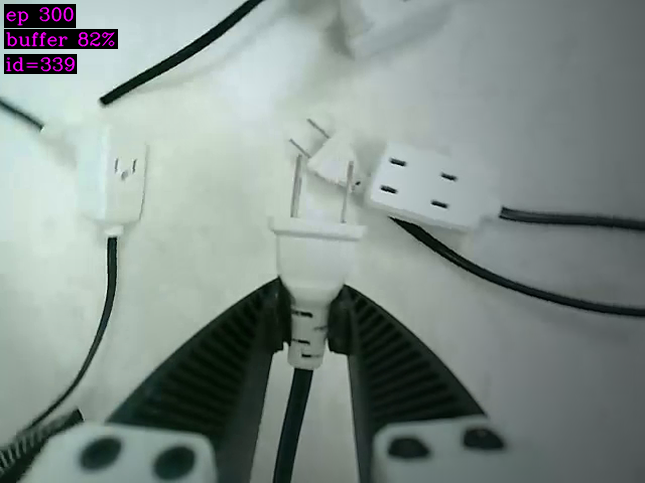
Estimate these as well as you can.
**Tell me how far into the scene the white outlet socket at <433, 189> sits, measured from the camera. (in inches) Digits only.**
7.4

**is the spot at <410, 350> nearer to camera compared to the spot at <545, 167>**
Yes

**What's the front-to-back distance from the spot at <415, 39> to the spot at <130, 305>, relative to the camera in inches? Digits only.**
2.0

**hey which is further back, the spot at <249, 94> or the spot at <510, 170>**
spot at <249, 94>

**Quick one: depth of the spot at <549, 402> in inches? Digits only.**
7.7

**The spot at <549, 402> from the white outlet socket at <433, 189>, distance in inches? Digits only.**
4.1

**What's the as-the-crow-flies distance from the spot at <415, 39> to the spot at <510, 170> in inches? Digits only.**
2.9

